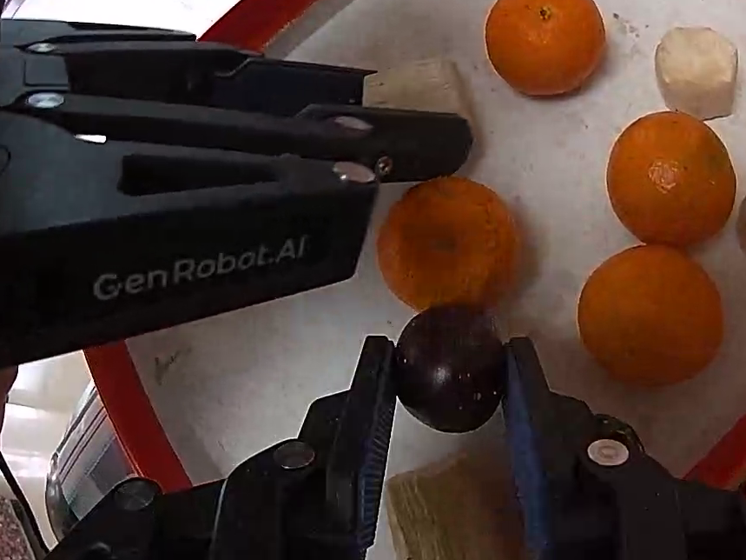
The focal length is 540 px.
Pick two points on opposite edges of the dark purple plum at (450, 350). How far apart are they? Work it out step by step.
True size ~ 2.9 cm
Edges: (450, 305), (450, 432)
Apparent size = 432 - 305 = 127 px
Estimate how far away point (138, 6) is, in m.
1.755
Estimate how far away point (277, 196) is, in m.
0.067
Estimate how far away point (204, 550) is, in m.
0.063
